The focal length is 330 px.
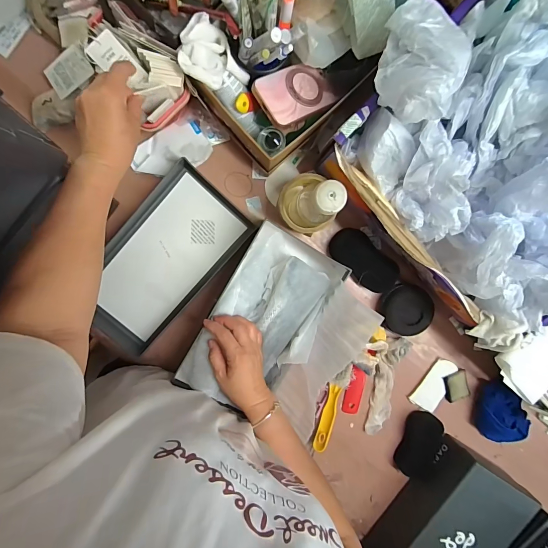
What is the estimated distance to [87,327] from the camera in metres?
0.339

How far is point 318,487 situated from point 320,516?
0.159 metres

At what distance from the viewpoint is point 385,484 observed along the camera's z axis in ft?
2.108

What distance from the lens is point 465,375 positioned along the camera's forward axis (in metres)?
0.621

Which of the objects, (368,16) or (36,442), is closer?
(36,442)

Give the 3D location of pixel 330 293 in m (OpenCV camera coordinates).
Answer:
(0.089, 0.031, 0.514)

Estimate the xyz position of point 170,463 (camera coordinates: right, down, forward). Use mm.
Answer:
(-77, 142, 239)

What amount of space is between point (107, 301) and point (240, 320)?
23.6 centimetres

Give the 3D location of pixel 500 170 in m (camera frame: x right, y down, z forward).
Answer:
(0.302, -0.137, 0.441)

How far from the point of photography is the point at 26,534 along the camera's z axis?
0.152 m

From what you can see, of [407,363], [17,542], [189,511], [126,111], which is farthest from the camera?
[407,363]

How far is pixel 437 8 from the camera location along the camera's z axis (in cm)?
38.0

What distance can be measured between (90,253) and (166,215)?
0.225 metres

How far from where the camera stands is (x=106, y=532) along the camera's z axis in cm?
17.4

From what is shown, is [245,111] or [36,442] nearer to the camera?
[36,442]

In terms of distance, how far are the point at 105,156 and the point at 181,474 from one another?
0.345 metres

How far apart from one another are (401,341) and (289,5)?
1.733ft

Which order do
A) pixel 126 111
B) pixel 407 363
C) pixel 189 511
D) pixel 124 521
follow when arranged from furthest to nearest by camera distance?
pixel 407 363 → pixel 126 111 → pixel 189 511 → pixel 124 521

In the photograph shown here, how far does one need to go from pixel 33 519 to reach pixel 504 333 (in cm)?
53.7

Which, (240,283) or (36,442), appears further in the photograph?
(240,283)

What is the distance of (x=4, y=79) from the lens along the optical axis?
536 mm

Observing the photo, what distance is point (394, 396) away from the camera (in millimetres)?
622

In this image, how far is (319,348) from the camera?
0.469 meters
